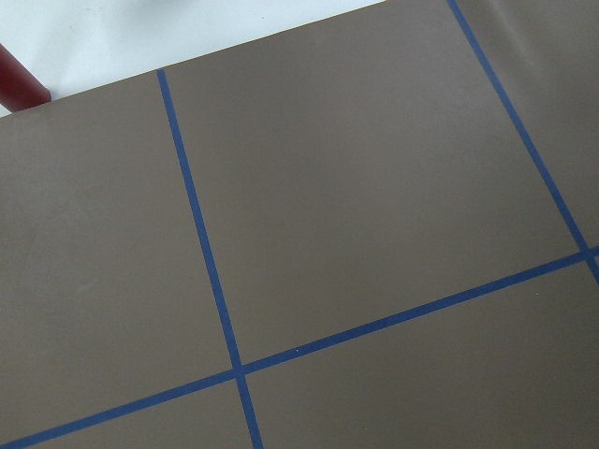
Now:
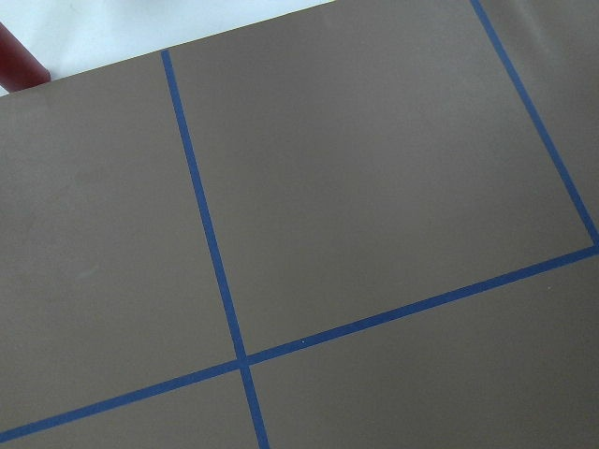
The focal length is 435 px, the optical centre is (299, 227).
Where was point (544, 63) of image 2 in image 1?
[528, 75]
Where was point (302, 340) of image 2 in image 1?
[297, 349]
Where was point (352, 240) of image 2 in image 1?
[344, 250]
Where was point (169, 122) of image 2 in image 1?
[166, 138]
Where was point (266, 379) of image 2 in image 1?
[261, 387]
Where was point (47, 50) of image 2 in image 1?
[47, 71]
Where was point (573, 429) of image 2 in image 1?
[563, 433]
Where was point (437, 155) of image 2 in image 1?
[425, 166]
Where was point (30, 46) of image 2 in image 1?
[30, 67]
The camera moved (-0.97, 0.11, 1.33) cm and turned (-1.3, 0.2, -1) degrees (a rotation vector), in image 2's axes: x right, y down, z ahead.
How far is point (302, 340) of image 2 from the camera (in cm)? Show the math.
In image 1: (297, 349)
Lens distortion: small
Without the rotation = (297, 349) rotated by (1.3, -0.2, 1) degrees = (293, 338)
Disparity in x = 293 - 302 = -9 px, too small to triangulate
Depth by eye ~ 45.3 cm
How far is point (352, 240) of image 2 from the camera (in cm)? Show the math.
In image 1: (344, 250)
Lens distortion: small
Without the rotation = (344, 250) rotated by (1.3, -0.2, 1) degrees = (342, 241)
Disparity in x = 342 - 352 = -10 px
Pixels from centre = 342 - 299 = 43 px
Depth = (focal length * move right - pixels from centre * move ahead) / disparity = (435 * (-0.97) - 43 * 1.33) / (-10) = (-421.95 - 57.19) / (-10) = -479.14 / (-10) = 47.9 cm
